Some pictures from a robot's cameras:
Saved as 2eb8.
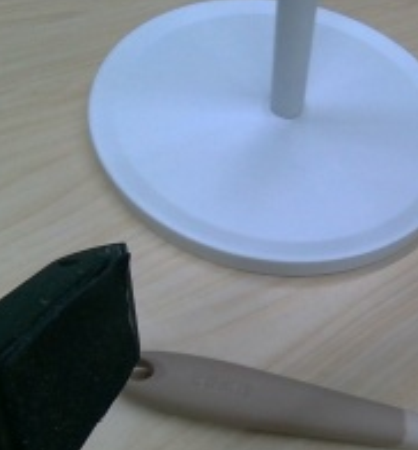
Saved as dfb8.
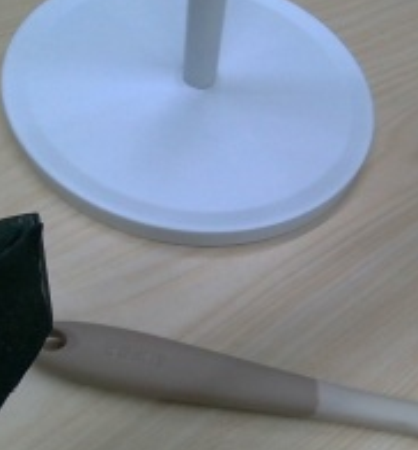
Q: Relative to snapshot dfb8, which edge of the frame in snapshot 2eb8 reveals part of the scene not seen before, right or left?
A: Left
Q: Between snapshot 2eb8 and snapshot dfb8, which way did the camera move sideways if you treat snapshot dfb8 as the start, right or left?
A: Left
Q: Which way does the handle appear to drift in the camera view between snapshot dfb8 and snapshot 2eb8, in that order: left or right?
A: Right
